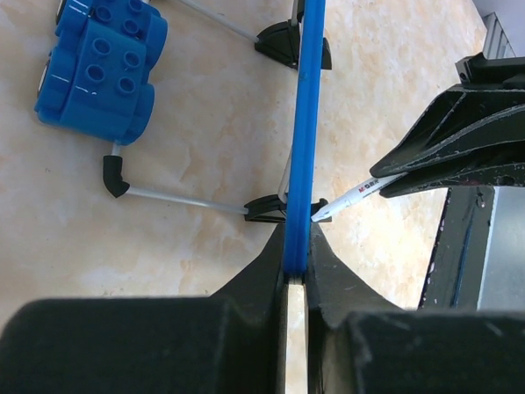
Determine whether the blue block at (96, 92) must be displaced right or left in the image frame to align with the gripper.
Right.
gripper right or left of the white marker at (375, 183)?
Left.
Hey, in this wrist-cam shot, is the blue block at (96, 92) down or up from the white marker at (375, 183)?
Up.
